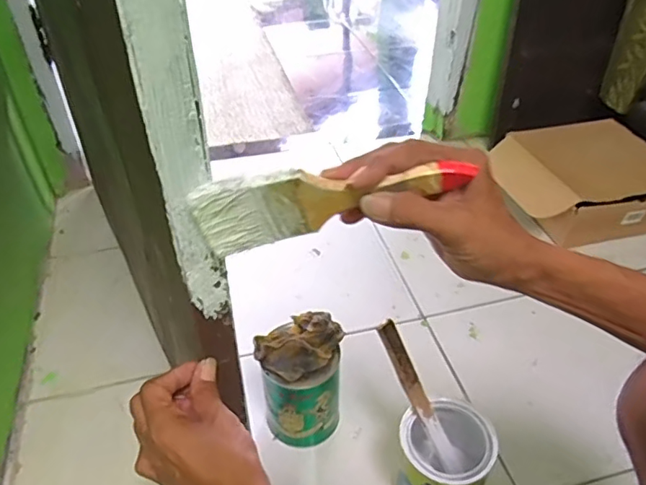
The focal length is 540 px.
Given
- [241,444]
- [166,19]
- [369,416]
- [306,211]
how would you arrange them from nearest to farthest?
[166,19], [306,211], [241,444], [369,416]

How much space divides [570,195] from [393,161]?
721 mm

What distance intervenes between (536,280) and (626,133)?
872mm

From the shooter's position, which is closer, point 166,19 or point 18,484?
point 166,19

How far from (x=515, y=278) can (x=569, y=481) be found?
0.461m

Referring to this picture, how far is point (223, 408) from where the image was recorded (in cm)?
41.8

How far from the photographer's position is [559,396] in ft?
2.562

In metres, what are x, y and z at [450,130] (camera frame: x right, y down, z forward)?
(0.300, -0.262, 1.278)

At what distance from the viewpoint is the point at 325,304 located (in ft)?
3.039

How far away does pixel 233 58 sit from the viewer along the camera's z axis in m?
1.758

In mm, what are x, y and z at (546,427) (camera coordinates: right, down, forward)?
(309, 255, 749)

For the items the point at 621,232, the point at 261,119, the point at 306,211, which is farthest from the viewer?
the point at 261,119

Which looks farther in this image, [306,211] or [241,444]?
[241,444]

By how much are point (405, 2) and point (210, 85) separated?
1037 mm

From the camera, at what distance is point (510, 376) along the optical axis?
2.635 ft

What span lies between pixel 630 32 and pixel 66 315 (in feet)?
3.793

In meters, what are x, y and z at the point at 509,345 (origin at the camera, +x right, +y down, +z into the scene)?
(0.287, 0.158, 0.834)

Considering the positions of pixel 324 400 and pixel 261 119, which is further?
pixel 261 119

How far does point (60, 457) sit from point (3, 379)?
6.60 inches

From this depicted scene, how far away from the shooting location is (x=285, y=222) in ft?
1.197

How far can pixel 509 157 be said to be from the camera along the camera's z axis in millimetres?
1057

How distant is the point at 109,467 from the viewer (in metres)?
0.698

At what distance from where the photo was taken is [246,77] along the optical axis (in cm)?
165.7
